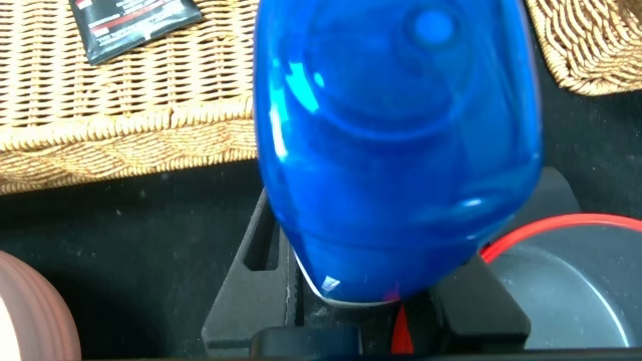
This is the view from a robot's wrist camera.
I want the one farther from the camera, the spot at (181, 116) or the spot at (201, 161).
1) the spot at (181, 116)
2) the spot at (201, 161)
2
Depth estimate for the spot at (629, 129), please.
1) 0.210 metres
2) 0.112 metres
1
What's the camera's distance to the spot at (604, 30)?
1) 0.181 metres
2) 0.358 metres
1
How far into the scene is the spot at (622, 327), counting from the camera?
1) 0.092 metres
2) 0.180 metres
2
Estimate how far from the lens the spot at (137, 172) is.
1) 0.876 metres
2) 0.412 metres
3) 0.194 metres
4) 0.091 metres
3
Please report the distance between the lens and the spot at (240, 242).
1) 0.070 metres
2) 0.189 metres
3) 0.115 metres
4) 0.043 metres
2
